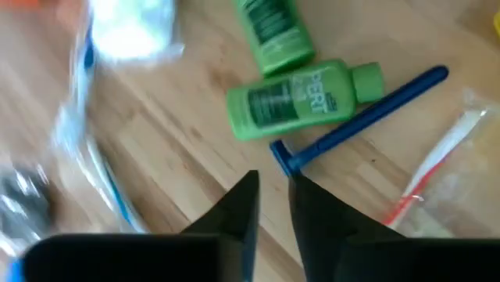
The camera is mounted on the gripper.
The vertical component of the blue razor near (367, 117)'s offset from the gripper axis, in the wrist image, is 1.5 cm up.
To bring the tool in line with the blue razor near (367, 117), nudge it right.
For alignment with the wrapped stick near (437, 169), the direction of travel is right.
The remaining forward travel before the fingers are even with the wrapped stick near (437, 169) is 4.5 cm.
